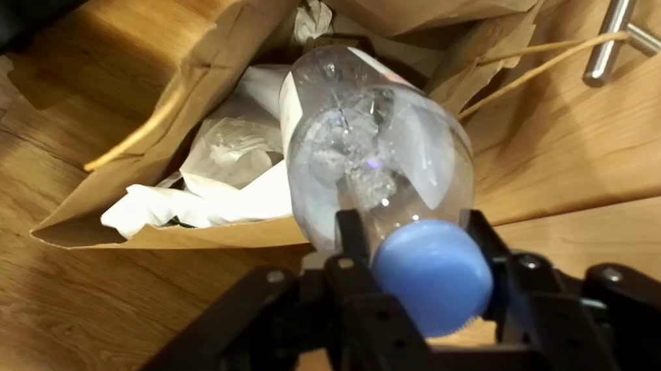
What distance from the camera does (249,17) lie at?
320 millimetres

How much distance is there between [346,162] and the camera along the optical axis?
183mm

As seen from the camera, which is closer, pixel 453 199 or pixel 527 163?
pixel 453 199

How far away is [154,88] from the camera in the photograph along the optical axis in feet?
2.714

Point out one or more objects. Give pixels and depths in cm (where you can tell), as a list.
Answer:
- clear plastic bottle [372,146]
- blue cap [433,275]: 13.5 cm

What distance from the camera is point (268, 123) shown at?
480 mm

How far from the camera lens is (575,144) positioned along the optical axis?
27.2 centimetres

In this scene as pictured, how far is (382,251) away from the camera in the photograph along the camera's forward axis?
14.5 cm

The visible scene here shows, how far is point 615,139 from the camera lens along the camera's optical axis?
0.787 feet

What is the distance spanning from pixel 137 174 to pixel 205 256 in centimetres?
44.2

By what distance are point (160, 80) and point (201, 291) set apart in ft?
1.217

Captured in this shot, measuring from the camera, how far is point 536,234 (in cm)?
26.5

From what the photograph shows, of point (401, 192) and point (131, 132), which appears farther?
point (131, 132)

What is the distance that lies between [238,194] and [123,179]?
10.0 cm

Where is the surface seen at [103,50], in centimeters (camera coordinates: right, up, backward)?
(-38.7, 23.1, -81.9)

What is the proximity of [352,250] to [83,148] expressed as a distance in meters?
0.766

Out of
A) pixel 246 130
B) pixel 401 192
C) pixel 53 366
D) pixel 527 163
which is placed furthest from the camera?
pixel 53 366

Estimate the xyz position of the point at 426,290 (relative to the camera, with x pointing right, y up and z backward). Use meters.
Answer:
(0.028, -0.030, -0.137)
